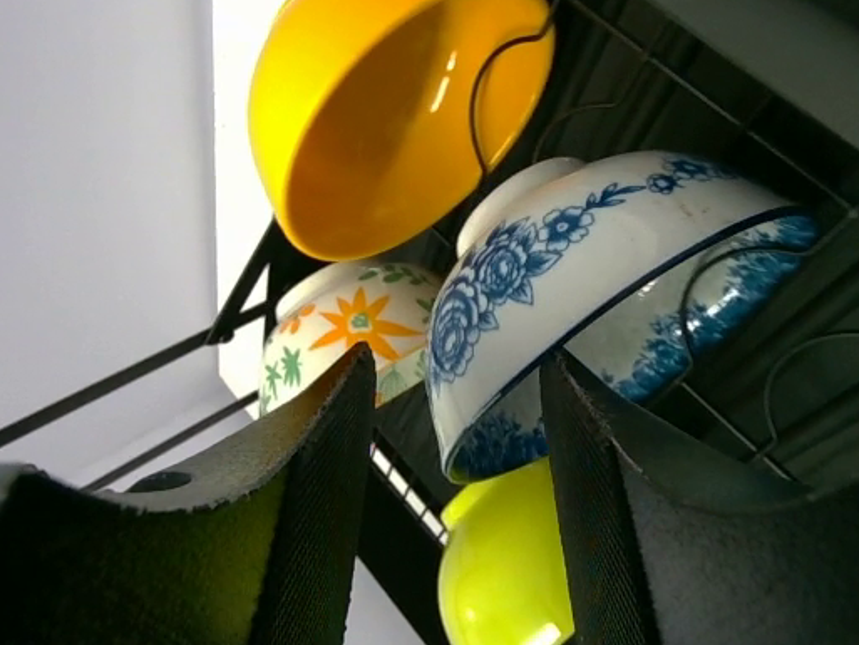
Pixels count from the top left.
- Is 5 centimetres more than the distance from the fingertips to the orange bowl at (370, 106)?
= no
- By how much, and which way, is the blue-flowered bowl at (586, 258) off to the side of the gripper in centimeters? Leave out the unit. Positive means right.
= 2.7
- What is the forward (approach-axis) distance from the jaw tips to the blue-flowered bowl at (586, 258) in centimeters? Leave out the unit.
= 0.9
